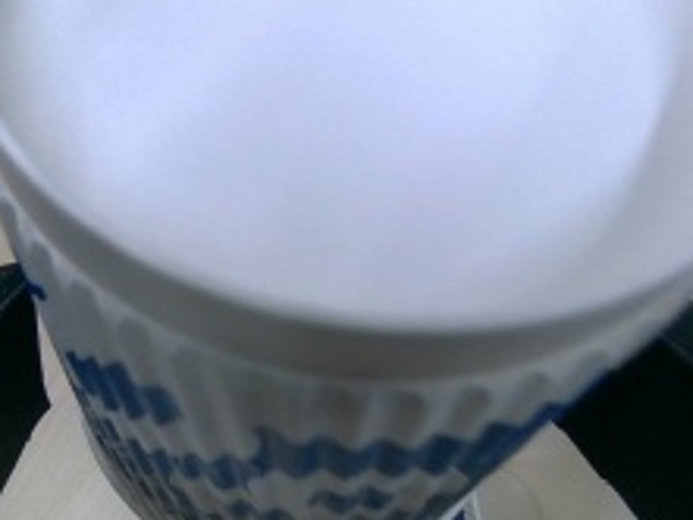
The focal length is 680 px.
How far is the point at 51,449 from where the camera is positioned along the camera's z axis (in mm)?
358

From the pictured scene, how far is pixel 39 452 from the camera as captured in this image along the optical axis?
356 mm

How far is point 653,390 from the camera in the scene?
0.265ft

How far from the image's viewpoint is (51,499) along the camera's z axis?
34.8cm

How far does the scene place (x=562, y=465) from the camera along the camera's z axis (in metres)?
0.407

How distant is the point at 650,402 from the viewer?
0.081 meters

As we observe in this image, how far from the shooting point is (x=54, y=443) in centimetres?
35.9
